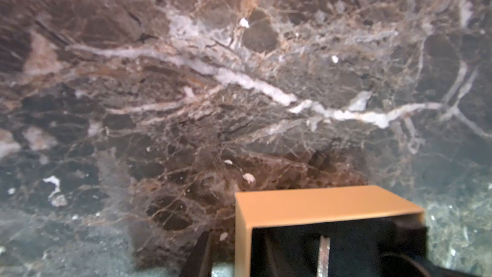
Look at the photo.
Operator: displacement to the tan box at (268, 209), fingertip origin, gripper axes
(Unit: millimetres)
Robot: Go 13 mm to the right, 21 mm up and 1 mm back.
